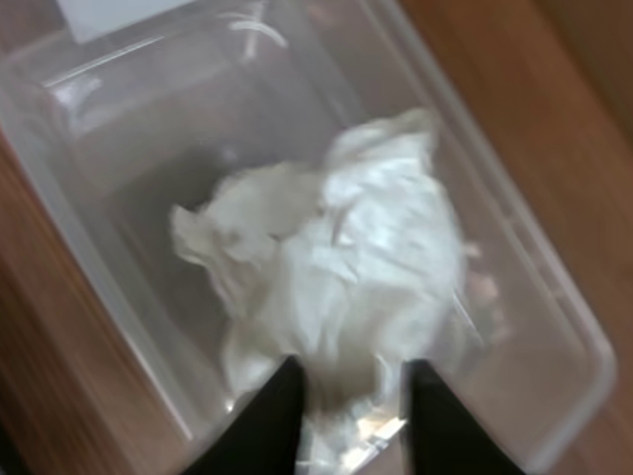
Right or left: which direction should I push the tub seen at (540, 282) to close its gap with the photo's centre line?
=> Left.
After turning this image 90 degrees to the right, is the tub seen at (540, 282) in the bottom or top half?
=> Bottom.
